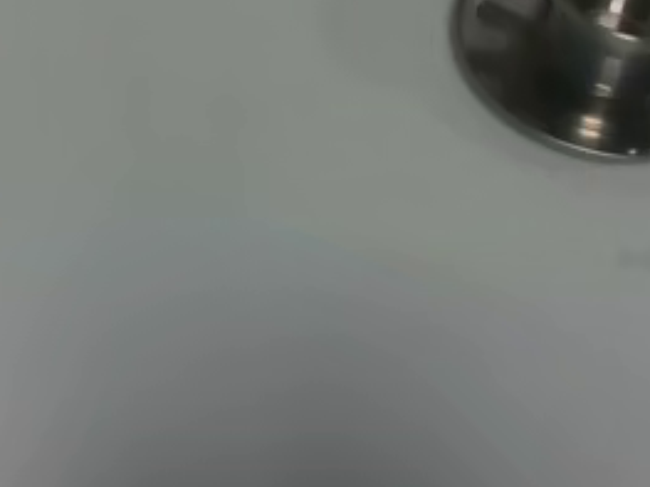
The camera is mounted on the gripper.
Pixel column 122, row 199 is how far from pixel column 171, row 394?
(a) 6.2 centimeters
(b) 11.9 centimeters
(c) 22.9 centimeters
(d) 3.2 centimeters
a
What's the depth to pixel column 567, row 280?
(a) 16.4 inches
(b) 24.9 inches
a
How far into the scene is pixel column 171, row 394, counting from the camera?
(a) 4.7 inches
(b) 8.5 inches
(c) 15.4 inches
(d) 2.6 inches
c
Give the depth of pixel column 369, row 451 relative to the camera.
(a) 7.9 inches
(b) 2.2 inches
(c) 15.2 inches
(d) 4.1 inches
c
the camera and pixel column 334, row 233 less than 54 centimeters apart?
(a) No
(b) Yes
b
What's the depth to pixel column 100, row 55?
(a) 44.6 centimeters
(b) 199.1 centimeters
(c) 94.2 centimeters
a
